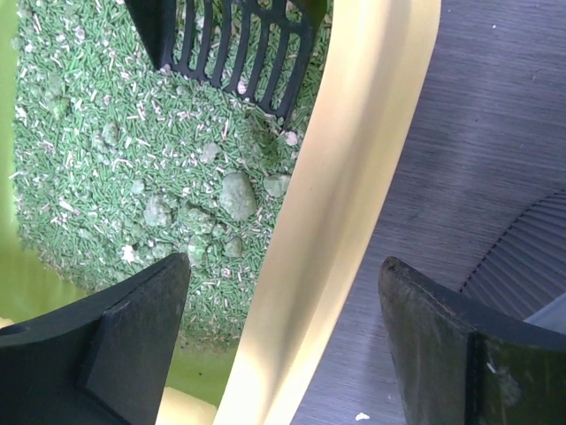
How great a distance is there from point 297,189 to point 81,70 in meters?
0.208

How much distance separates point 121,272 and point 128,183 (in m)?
0.071

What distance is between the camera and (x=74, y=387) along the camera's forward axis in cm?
7.3

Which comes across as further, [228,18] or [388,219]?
[388,219]

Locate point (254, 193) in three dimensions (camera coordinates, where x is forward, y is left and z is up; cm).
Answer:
(25.1, 1.9, 1.2)

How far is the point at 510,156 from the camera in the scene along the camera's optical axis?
23.8cm

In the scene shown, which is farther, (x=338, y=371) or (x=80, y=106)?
(x=338, y=371)

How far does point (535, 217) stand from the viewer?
9.07 inches

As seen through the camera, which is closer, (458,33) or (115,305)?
(115,305)

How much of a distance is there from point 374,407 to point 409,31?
10.42 inches

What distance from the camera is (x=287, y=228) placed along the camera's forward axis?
0.126m

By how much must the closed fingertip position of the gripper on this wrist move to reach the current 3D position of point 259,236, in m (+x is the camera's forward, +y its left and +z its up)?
(0.111, 0.015, 0.003)

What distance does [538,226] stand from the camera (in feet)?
0.724

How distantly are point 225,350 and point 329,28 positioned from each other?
228 mm

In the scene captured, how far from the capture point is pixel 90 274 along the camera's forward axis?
11.70 inches

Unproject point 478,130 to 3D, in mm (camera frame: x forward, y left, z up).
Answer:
(239, -124, 52)

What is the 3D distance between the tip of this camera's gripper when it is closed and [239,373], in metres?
0.046

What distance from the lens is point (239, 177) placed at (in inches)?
9.69

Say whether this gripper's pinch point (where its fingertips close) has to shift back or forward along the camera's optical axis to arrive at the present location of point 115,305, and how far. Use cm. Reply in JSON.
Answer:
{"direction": "back", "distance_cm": 5.7}

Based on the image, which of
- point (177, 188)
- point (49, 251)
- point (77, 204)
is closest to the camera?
point (177, 188)

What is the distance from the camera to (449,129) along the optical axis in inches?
9.51

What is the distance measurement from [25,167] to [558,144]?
0.370 meters

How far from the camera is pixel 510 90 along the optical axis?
23.2 cm

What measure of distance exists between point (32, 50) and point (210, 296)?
8.15 inches

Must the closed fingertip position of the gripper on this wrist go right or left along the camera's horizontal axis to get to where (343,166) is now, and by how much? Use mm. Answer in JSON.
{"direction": "right", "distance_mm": 20}

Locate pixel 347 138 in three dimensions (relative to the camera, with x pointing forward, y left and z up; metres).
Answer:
(0.118, -0.020, 0.023)

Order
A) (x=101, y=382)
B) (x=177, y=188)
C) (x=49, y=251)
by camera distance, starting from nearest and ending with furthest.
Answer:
(x=101, y=382)
(x=177, y=188)
(x=49, y=251)
